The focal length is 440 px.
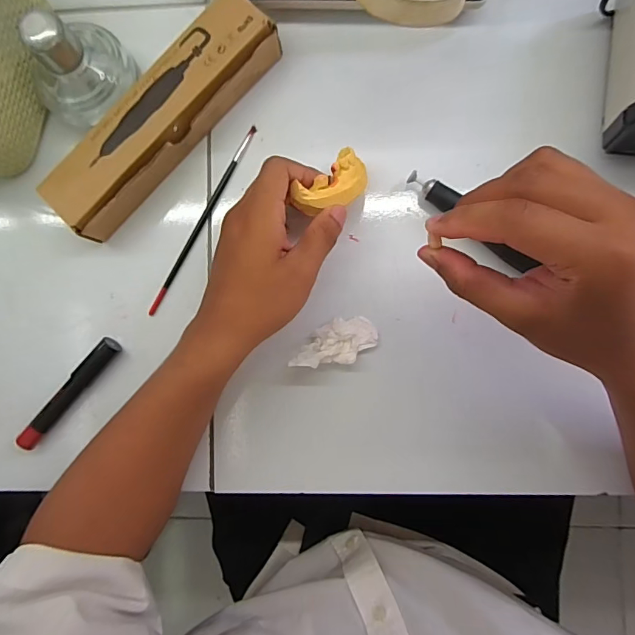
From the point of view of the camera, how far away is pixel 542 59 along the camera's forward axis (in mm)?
341

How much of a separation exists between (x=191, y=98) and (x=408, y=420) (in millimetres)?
299

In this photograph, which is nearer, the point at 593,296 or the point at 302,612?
the point at 593,296

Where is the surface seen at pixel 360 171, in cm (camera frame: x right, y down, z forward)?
(3.2, -10.7, 31.9)

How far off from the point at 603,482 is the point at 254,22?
0.43 m

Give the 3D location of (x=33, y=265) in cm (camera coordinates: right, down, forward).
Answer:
(-23.6, -4.4, 36.7)

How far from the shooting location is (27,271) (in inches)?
14.46

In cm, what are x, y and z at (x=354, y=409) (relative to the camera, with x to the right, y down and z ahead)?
(3.0, 7.4, 35.5)

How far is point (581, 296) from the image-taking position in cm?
19.1

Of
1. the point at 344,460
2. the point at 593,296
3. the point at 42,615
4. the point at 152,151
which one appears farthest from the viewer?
the point at 344,460

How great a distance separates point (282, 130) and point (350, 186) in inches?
3.69

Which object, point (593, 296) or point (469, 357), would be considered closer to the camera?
point (593, 296)

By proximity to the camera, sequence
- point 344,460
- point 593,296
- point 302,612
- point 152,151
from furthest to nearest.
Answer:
point 302,612
point 344,460
point 152,151
point 593,296

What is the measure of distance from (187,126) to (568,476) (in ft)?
1.30

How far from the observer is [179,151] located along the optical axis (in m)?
0.34

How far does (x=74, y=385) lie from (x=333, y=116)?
0.30 m

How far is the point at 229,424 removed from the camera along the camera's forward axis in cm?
35.6

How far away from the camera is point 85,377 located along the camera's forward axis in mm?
355

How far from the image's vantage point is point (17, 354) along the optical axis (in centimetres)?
36.5

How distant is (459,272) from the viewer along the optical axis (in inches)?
8.92

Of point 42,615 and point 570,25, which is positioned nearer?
point 42,615

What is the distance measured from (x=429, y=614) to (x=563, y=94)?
0.42 metres

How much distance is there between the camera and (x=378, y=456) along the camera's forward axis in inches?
14.21
